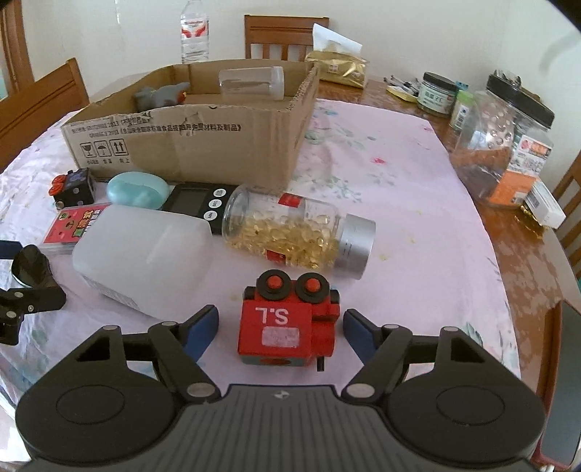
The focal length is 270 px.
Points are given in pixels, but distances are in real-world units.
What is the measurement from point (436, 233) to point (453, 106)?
1.266ft

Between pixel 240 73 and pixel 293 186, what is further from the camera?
pixel 240 73

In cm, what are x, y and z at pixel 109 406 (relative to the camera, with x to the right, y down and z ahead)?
(-3.8, 3.5, 4.3)

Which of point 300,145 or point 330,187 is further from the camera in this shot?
point 300,145

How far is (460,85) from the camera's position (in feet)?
1.256

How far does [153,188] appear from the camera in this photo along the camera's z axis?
20.4 cm

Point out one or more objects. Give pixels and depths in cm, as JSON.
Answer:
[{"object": "white plastic bottle", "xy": [145, 254], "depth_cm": 13.4}, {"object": "black timer", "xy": [199, 203], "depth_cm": 21.3}, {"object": "red toy engine", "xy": [287, 326], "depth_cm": 11.8}, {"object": "capsule jar", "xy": [297, 232], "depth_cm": 15.8}]

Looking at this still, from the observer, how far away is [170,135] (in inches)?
7.72

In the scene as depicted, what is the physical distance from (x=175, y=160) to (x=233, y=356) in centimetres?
17.0

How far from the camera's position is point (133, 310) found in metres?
0.158

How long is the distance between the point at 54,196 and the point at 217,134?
0.183 m

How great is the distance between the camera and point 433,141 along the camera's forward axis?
13.13 inches

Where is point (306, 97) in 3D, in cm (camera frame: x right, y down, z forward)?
(2.4, -15.4, 24.3)

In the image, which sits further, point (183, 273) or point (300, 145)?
point (300, 145)

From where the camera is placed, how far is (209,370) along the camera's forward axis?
13.8 centimetres

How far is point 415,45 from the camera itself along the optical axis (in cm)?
91.4

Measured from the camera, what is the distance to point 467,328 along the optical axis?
6.05 inches

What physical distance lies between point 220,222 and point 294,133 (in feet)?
0.304
